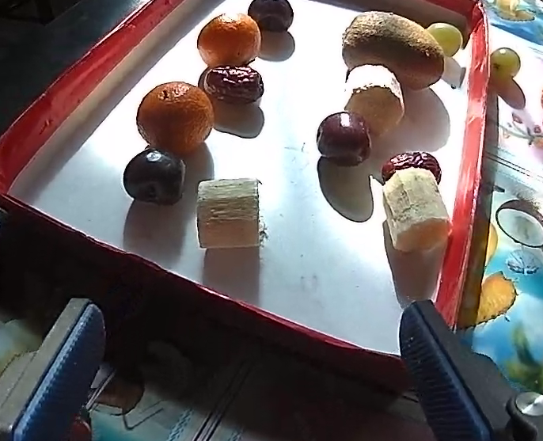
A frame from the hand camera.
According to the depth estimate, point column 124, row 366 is 0.18 m from the camera.
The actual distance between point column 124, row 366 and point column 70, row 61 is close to 0.20 m.
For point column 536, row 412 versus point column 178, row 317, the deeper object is point column 178, row 317.
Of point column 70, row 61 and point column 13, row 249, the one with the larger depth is point column 70, row 61.
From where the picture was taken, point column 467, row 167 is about 0.22 m away.
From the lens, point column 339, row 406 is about 0.17 m away.
